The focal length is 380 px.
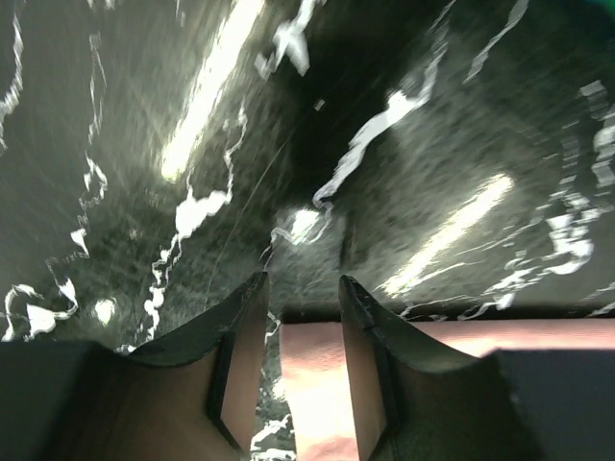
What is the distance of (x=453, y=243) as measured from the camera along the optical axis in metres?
0.148

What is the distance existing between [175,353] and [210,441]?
20 millimetres

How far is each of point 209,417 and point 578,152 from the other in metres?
0.138

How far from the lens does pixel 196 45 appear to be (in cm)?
11.0

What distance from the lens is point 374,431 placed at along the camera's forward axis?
0.078 m

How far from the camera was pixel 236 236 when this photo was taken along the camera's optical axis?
0.150 meters

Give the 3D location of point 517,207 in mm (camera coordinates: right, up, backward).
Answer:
(77, 10, -138)

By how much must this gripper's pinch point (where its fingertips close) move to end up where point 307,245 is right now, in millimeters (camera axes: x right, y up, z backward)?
(1, 15, -2)

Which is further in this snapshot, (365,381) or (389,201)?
(389,201)

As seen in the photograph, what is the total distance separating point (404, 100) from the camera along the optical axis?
117 millimetres

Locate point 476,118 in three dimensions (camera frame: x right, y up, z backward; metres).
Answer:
(0.054, 0.037, -0.120)

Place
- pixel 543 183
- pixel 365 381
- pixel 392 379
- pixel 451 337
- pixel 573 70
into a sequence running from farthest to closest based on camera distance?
pixel 451 337 → pixel 543 183 → pixel 573 70 → pixel 365 381 → pixel 392 379

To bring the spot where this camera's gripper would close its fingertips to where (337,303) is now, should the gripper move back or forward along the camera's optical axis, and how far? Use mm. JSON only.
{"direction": "forward", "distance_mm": 20}

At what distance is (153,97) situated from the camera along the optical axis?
0.120 meters

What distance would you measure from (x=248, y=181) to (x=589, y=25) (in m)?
0.112

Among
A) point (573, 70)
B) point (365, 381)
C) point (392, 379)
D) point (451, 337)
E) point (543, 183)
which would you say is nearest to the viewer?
point (392, 379)

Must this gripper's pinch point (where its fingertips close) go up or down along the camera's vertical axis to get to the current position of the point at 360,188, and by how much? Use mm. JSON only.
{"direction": "up", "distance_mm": 36}

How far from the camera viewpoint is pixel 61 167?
0.444 ft

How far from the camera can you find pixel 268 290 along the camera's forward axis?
0.144 meters

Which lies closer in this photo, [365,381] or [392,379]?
[392,379]

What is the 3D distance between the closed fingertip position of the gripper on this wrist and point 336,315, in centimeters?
3.4

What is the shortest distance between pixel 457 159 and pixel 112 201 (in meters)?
0.128

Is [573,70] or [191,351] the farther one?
[573,70]

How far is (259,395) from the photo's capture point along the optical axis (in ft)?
0.704

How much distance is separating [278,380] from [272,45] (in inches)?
6.58

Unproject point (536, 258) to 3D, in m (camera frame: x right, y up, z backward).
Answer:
(0.093, -0.010, -0.151)

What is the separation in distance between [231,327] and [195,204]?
6.7 cm
